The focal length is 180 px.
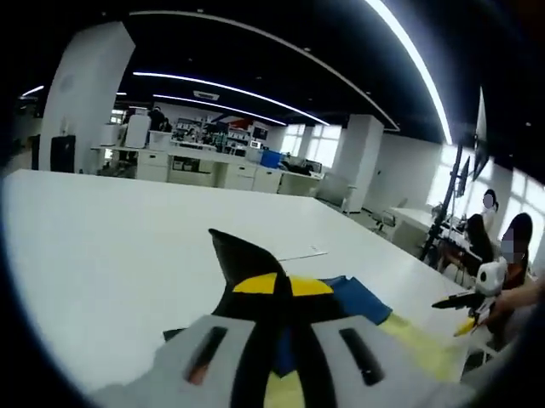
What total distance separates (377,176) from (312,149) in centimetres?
236.6

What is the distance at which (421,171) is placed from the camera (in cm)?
342.3

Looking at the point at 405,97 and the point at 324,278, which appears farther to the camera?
the point at 405,97

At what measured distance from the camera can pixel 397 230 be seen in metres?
2.12

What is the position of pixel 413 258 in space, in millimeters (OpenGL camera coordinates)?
(581, -259, -592)

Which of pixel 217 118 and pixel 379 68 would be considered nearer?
pixel 379 68

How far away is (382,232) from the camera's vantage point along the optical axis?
2.75m

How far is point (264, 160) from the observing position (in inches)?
100.96

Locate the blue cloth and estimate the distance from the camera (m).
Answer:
(362, 299), 0.322 m

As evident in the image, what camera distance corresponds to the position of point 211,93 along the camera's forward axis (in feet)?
15.22

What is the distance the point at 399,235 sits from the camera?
2100 millimetres

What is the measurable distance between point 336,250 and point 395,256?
286mm

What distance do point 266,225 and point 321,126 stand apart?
5.78 m

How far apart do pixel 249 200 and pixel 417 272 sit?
2.627 ft

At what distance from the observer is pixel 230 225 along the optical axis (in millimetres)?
548

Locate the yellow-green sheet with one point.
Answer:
[418,340]

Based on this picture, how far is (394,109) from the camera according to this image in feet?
9.78

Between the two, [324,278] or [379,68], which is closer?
[324,278]

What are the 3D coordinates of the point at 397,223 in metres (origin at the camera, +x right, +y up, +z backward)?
(1.640, -0.329, -2.117)
